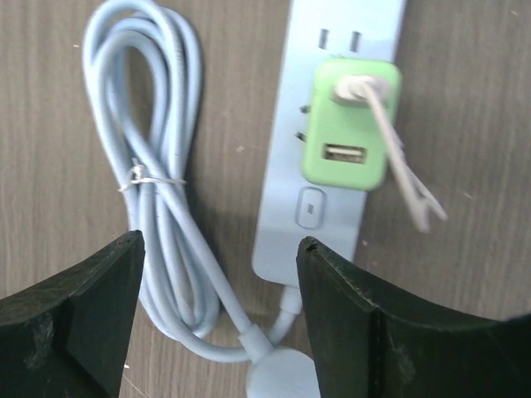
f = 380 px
To get to the green USB charger plug, what vertical direction in the photo does the power strip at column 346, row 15 need to move in?
down

How should the gripper move sideways to get away from the power strip: to the left or to the right?
left

Does shifting the gripper rightward move it away from the green USB charger plug?
No.

